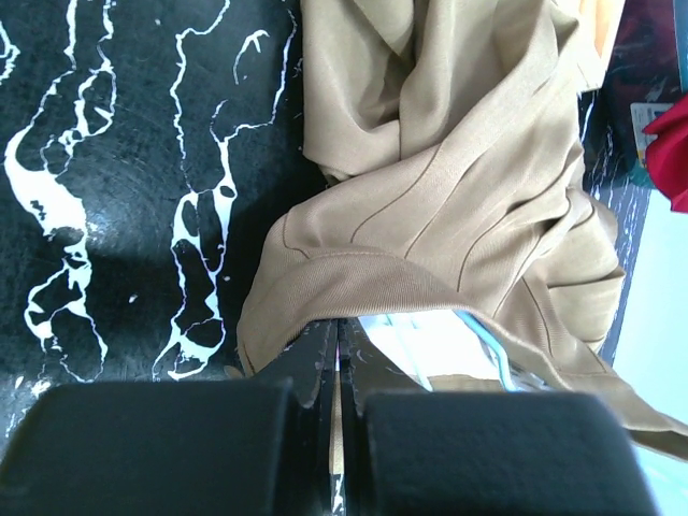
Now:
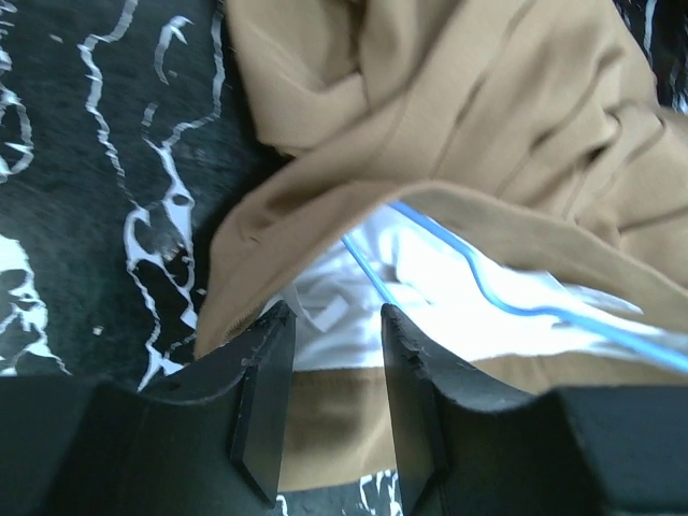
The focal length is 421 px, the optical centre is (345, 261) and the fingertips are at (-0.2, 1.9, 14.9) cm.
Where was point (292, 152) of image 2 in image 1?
[336, 174]
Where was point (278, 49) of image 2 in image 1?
[340, 82]
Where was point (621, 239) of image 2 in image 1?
[548, 292]
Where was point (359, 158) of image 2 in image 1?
[390, 194]
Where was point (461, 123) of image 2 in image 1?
[464, 179]
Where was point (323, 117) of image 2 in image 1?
[366, 152]
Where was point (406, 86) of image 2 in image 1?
[436, 142]
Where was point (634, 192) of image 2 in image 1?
[563, 258]
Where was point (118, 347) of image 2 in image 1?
[146, 318]
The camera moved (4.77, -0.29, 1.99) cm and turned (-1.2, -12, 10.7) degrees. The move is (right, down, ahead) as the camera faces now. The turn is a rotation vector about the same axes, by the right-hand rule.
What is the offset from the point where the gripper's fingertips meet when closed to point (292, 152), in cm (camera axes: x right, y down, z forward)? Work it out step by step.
Same point in image 1: (336, 174)
Lens distortion: small
With the camera's turn undone = (336, 174) rotated by (1.2, 12, -10.7) degrees = (407, 158)
Shift in x = 407 - 292 = 115 px
Pixels from centre = 407 - 345 = 62 px
Depth = (focal length * move right - pixels from centre * move ahead) / shift = (421 * 4.77 - 62 * 1.99) / 115 = (2008.17 - 123.38) / 115 = 1884.79 / 115 = 16.4 cm
Right of the camera = (x - centre x) * depth / focal length = (292 - 345) * 16.4 / 421 = -2.1 cm
Down from the camera = (y - centre y) * depth / focal length = (152 - 261) * 16.4 / 421 = -4.2 cm
Offset = (right, down, depth) - fingertips = (-2.1, -4.2, 16.4) - (-0.2, 1.9, 14.9) = (-1.9, -6.1, 1.5) cm
If I closed now, would that point be between the fingertips? no
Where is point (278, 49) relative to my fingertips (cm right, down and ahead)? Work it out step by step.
Same point in image 1: (340, 82)
Lens distortion: small
With the camera's turn undone = (340, 82) rotated by (1.2, 12, -10.7) degrees = (394, 65)
Shift in x = 394 - 278 = 116 px
Pixels from centre = 394 - 345 = 49 px
Depth = (focal length * move right - pixels from centre * move ahead) / shift = (421 * 4.77 - 49 * 1.99) / 116 = (2008.17 - 97.51) / 116 = 1910.66 / 116 = 16.5 cm
Right of the camera = (x - centre x) * depth / focal length = (278 - 345) * 16.5 / 421 = -2.6 cm
Down from the camera = (y - centre y) * depth / focal length = (49 - 261) * 16.5 / 421 = -8.3 cm
Offset = (right, down, depth) - fingertips = (-2.6, -8.3, 16.5) - (-0.2, 1.9, 14.9) = (-2.4, -10.2, 1.6) cm
If I closed now, would that point be between the fingertips? no
